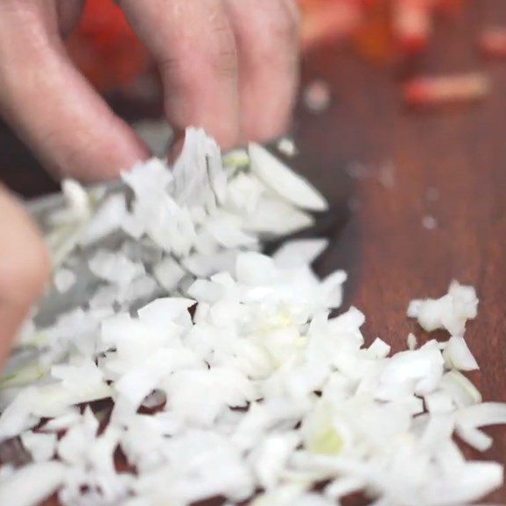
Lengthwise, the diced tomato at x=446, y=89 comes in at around 1.1 inches.
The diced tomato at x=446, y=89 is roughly 0.4 inches across.
